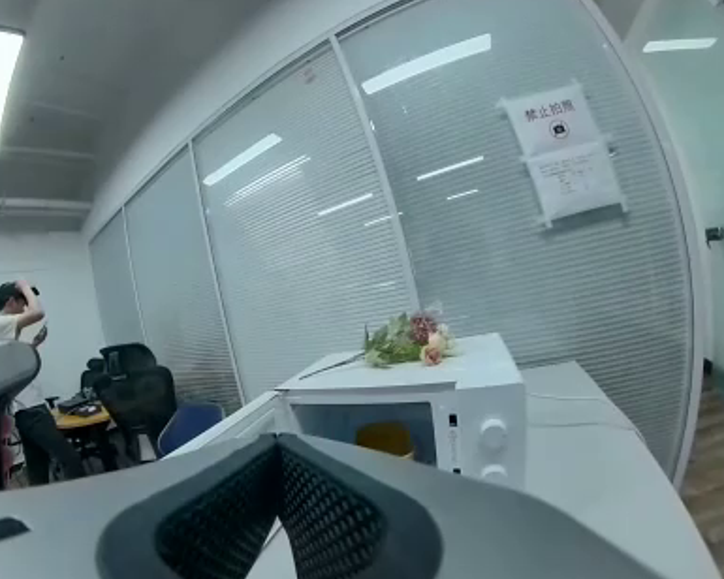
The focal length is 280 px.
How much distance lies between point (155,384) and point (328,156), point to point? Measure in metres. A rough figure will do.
1.5
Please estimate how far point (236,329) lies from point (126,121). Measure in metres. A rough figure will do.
2.6
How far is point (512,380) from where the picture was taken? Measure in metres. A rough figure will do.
0.4
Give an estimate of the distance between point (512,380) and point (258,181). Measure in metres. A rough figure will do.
1.6
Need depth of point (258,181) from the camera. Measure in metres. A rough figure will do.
1.5
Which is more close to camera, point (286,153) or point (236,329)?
point (286,153)
